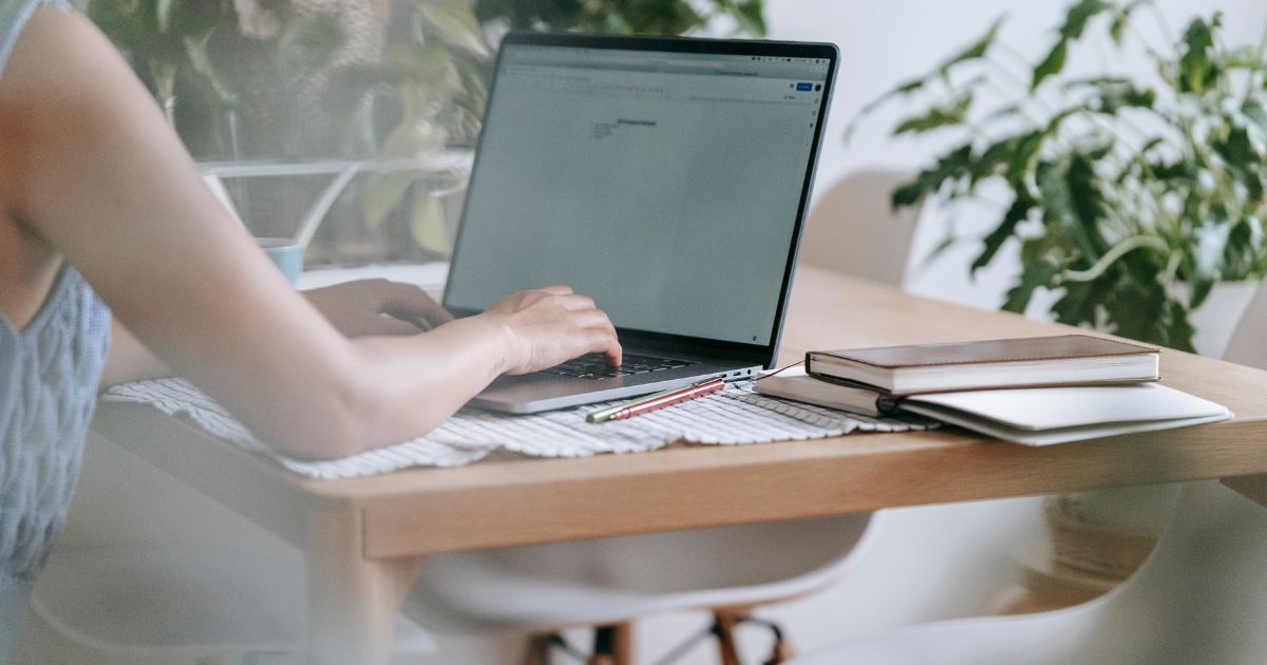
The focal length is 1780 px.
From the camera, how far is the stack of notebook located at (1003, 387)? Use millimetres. about 1079 mm
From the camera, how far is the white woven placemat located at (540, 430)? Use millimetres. about 1032 mm
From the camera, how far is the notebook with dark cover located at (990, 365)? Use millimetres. about 1076 mm
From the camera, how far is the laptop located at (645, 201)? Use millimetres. about 1358 mm
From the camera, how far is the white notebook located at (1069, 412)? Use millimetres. about 1042 mm
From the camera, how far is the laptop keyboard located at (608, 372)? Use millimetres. about 1172 mm
